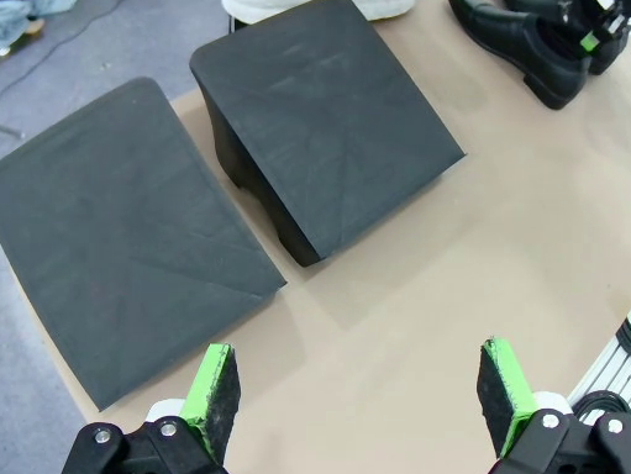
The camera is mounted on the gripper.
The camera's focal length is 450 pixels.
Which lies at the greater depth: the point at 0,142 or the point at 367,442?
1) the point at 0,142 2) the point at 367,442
1
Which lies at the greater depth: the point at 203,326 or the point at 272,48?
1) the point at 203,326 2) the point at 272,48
2
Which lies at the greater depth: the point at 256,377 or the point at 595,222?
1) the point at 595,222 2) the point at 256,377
1
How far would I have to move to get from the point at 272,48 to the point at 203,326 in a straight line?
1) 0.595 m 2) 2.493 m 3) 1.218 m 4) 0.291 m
4
